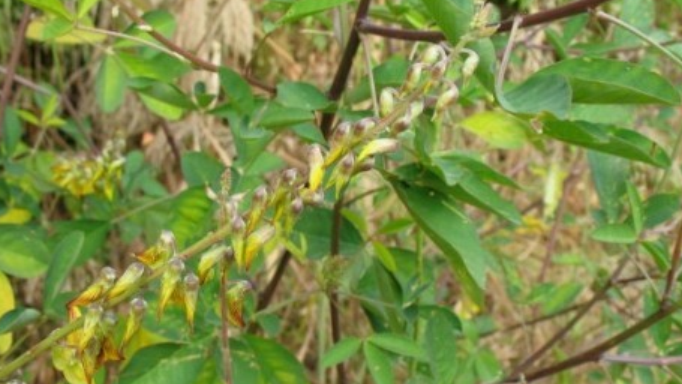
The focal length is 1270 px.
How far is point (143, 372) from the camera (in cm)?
59.0
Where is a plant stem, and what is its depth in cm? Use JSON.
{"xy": [667, 54], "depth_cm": 49.4}
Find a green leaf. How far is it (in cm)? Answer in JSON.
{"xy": [613, 81], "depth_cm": 47.2}
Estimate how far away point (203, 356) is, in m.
0.599
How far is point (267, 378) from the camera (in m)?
0.628
